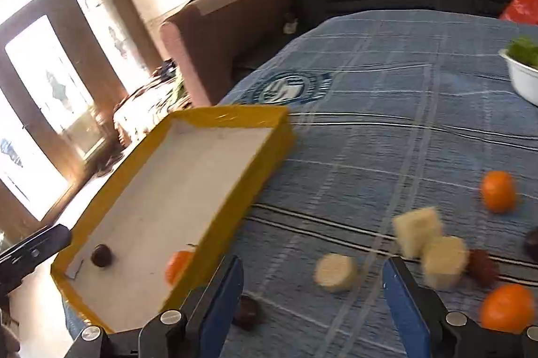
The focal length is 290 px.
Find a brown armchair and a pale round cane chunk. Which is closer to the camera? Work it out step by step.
Brown armchair: at (228, 32), depth ≈ 131.7 cm
Pale round cane chunk: at (335, 271), depth ≈ 20.6 cm
Depths: 20.6 < 131.7
Answer: pale round cane chunk
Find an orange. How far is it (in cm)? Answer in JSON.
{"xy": [508, 309], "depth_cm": 13.4}
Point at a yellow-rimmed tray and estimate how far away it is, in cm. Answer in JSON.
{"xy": [186, 186], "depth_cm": 34.5}
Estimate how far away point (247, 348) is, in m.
0.192
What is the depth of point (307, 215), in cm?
27.1
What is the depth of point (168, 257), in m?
0.272
